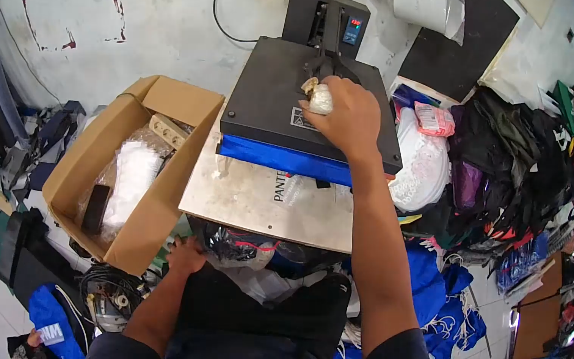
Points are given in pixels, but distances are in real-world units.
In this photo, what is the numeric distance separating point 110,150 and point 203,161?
0.403 meters

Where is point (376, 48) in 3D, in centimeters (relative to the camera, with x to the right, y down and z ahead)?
(38.8, -53.8, 81.3)

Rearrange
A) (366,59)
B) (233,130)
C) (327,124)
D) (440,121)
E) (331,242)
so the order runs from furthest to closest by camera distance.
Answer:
(366,59), (440,121), (331,242), (233,130), (327,124)

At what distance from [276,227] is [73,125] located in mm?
2006

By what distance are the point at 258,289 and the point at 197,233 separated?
0.509 meters

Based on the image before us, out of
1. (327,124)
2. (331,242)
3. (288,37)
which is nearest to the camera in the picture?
(327,124)

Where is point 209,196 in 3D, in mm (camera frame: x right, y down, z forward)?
(-182, 40, 533)

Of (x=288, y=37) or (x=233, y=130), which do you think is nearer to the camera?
(x=233, y=130)

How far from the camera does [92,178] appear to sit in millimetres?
592

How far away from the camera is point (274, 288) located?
40.29 inches

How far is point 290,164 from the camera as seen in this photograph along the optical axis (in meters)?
0.459

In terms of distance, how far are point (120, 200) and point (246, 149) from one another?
19.50 inches

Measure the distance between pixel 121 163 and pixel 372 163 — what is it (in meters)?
0.766

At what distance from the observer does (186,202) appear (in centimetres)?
51.2

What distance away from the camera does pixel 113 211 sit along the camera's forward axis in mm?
578

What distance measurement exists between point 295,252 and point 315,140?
47.9 centimetres

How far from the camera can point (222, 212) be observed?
0.521 meters

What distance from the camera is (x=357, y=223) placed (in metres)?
0.340

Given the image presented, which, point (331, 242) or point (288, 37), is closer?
point (331, 242)

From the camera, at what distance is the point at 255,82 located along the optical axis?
1.591 feet

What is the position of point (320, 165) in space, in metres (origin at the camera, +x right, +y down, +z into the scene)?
(0.066, -0.027, 0.462)

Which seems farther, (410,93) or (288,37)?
(410,93)

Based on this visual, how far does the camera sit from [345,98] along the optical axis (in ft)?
1.038
